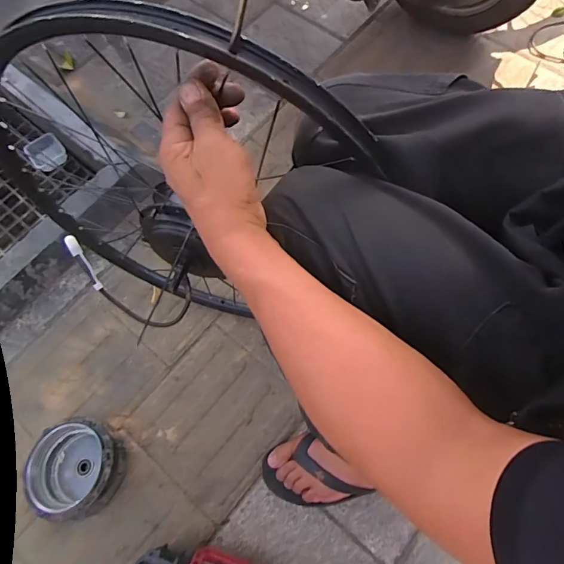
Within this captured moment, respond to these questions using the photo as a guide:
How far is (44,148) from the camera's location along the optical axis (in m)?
1.004

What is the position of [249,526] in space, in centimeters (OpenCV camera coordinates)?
(-5.4, 40.8, 68.1)

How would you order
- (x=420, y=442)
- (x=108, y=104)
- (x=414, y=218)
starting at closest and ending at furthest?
(x=420, y=442), (x=414, y=218), (x=108, y=104)

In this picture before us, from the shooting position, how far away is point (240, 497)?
2.285 ft

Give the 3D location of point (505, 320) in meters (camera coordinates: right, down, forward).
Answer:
(0.168, 0.029, 0.307)

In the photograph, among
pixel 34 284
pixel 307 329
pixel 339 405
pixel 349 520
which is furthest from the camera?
pixel 34 284

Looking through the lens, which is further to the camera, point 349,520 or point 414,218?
point 349,520

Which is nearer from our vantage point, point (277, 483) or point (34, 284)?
point (277, 483)

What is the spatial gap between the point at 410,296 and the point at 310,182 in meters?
0.141

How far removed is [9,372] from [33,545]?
0.303 meters

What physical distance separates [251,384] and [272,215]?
471 millimetres

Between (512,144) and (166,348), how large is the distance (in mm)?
656

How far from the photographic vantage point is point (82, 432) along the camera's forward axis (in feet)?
2.346

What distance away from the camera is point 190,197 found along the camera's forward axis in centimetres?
32.8

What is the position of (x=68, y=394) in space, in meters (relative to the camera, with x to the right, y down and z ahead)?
(-0.397, 0.209, 0.760)

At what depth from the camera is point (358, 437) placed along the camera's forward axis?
239mm

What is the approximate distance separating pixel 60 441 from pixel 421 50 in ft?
3.970

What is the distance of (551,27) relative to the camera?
103.7cm

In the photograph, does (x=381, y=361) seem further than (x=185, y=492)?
No

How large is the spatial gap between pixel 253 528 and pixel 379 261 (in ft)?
1.851

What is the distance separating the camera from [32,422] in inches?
29.18

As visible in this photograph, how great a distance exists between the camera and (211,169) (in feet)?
1.037

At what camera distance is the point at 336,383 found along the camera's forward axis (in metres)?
0.260
